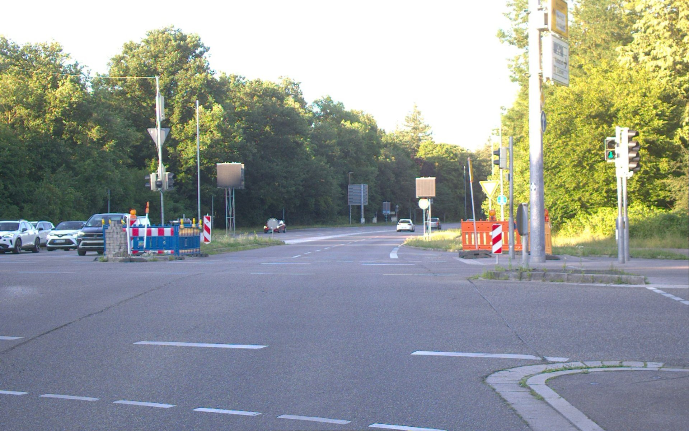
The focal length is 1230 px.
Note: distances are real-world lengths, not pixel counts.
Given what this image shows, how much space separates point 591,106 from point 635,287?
133 feet

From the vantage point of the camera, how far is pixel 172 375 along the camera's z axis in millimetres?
10665

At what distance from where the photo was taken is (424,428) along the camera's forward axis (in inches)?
325

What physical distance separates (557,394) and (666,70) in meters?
56.5

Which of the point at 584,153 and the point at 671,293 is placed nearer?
the point at 671,293

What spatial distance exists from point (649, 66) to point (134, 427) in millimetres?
56223

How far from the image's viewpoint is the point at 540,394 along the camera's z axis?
9754 millimetres

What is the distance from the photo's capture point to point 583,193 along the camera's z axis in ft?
194

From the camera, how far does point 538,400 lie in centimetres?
950

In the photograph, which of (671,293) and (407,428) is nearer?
(407,428)

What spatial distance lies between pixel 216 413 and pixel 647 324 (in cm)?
723

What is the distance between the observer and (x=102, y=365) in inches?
454

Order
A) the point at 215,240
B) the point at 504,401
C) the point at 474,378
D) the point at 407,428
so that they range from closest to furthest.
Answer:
the point at 407,428
the point at 504,401
the point at 474,378
the point at 215,240

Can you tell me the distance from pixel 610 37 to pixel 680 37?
11333 mm

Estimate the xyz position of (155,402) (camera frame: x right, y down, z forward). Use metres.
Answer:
(-1.41, 1.43, 9.29)

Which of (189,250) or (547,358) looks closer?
(547,358)

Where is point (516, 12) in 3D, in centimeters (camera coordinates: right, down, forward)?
(1129, -1278, 7963)

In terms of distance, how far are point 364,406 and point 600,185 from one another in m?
50.1

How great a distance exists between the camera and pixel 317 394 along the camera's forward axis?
377 inches

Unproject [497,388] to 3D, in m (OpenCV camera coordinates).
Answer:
(1.28, 1.44, 10.11)

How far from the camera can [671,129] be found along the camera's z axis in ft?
199

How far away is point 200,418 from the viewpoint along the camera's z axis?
858 cm

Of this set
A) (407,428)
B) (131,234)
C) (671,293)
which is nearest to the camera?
(407,428)
